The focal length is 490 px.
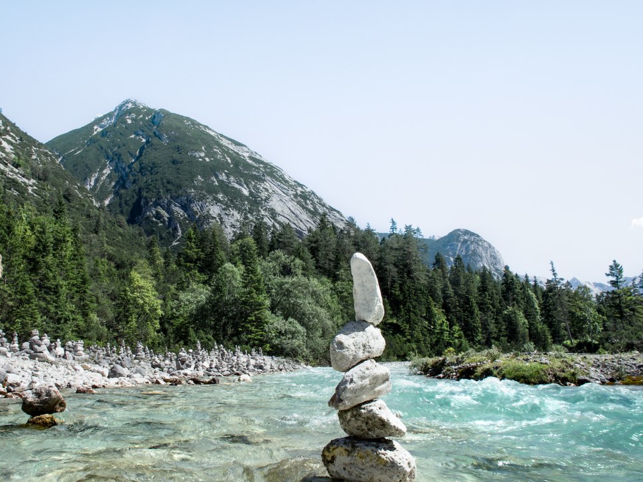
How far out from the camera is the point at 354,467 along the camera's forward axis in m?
5.84

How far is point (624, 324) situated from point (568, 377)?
60963 millimetres

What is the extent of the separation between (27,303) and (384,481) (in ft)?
105

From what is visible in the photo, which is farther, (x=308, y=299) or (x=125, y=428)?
(x=308, y=299)

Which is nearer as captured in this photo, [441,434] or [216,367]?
[441,434]

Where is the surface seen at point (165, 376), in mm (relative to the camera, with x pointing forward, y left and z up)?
(21714, 7167, -6195)

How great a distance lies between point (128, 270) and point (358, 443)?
2859 inches

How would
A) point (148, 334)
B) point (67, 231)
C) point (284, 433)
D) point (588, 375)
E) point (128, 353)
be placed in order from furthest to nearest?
point (67, 231) > point (148, 334) > point (128, 353) > point (588, 375) > point (284, 433)

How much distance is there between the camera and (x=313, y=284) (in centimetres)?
5248

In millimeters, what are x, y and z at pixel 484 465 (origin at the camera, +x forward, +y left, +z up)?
(7457, -2246, -3196)

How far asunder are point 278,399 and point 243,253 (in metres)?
61.0

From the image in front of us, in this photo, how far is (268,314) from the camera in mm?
45127

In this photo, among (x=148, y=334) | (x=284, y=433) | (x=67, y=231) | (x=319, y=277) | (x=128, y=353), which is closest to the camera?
(x=284, y=433)

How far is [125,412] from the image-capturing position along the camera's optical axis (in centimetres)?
1106

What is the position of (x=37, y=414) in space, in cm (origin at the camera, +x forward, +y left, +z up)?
(883, 550, -336)

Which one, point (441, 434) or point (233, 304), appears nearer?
point (441, 434)

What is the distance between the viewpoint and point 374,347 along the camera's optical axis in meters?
6.46

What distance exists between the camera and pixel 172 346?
39491 mm

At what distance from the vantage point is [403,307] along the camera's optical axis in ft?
256

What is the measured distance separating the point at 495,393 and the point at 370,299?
11161 millimetres

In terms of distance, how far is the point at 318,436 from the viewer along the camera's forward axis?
919cm

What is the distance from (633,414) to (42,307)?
113 feet

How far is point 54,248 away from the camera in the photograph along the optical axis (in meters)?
48.1
